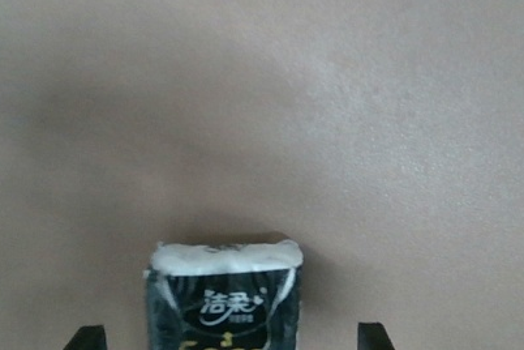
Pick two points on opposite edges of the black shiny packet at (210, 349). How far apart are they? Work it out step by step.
Actual size ≈ 5.0 cm
Edge pixels: (149, 349), (295, 349)
Size in the image = 295 - 149 = 146 px
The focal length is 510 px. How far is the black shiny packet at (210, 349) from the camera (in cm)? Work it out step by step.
Distance = focal length × actual size / size in the image = 510 × 5.0 / 146 = 17.5 cm
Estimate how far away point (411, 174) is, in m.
0.193
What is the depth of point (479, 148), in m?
0.192
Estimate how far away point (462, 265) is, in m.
0.197
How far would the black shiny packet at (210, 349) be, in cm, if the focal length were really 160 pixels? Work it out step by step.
Distance = focal length × actual size / size in the image = 160 × 5.0 / 146 = 5.5 cm
